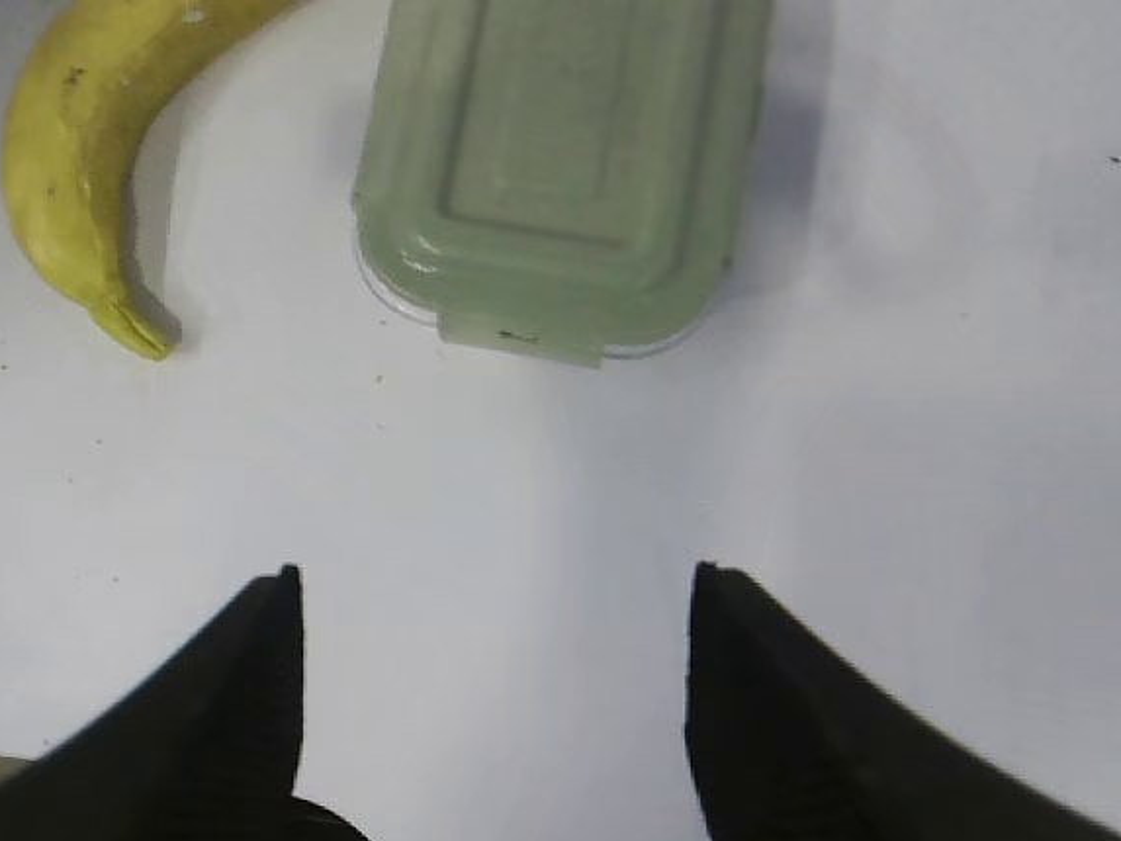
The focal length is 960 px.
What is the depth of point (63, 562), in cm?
31.0
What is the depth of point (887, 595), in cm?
29.1
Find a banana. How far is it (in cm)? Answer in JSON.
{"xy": [100, 73], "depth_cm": 29.7}
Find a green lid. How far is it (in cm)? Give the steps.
Position in the image: (548, 186)
Endpoints: (367, 137), (741, 191)
Span in pixels = √((741 - 367)² + (191 - 137)²) = 378 px
Physical span ≈ 10.3 cm
Distance = focal length × physical span / span in pixels = 960 × 10.3 / 378 = 26.2 cm
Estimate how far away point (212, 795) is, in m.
0.086
